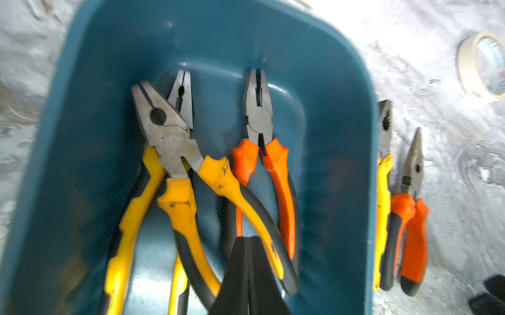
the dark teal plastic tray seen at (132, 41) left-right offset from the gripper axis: Left by 6.5 centimetres.
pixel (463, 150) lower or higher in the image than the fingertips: Higher.
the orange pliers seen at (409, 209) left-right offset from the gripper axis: Right by 15.9 centimetres.
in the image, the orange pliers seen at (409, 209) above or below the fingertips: Above.
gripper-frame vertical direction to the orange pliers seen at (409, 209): Down.
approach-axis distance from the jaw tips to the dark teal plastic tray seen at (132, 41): 5.1 centimetres.
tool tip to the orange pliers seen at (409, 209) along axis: 6.8 centimetres.
